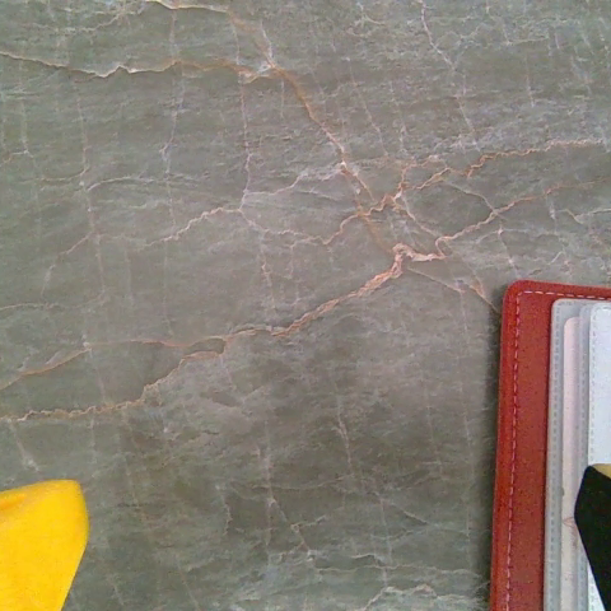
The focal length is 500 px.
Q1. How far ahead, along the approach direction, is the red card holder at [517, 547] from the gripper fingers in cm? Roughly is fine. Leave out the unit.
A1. 2

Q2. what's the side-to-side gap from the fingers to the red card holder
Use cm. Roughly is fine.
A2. right by 5

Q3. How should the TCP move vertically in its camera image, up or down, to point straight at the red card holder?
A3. down

